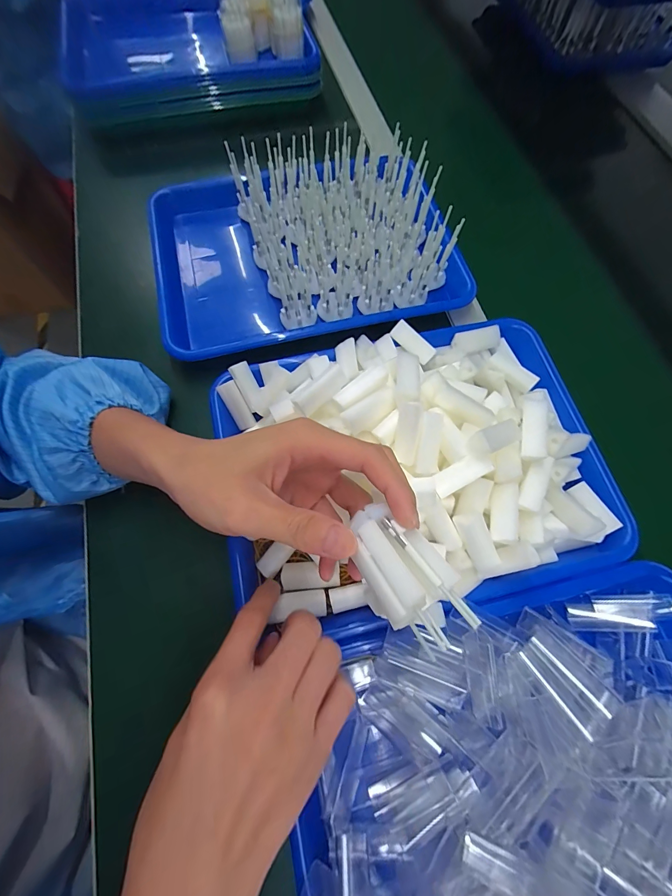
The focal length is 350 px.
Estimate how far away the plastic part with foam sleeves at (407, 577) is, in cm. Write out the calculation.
Opposite edges: (357, 512), (450, 646)
True size ≈ 7.8 cm
Apparent size = √((450 - 357)² + (646 - 512)²) = 163 px
Depth = focal length × true size / apparent size = 350 × 7.8 / 163 = 16.7 cm
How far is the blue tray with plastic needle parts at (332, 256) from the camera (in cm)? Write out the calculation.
Opposite edges: (156, 283), (463, 220)
True size ≈ 35.0 cm
Apparent size = √((463 - 156)² + (283 - 220)²) = 313 px
Depth = focal length × true size / apparent size = 350 × 35.0 / 313 = 39.1 cm
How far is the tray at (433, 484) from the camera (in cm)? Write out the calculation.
Opposite edges: (276, 613), (637, 544)
True size ≈ 29.7 cm
Apparent size = √((637 - 276)² + (613 - 544)²) = 368 px
Depth = focal length × true size / apparent size = 350 × 29.7 / 368 = 28.2 cm
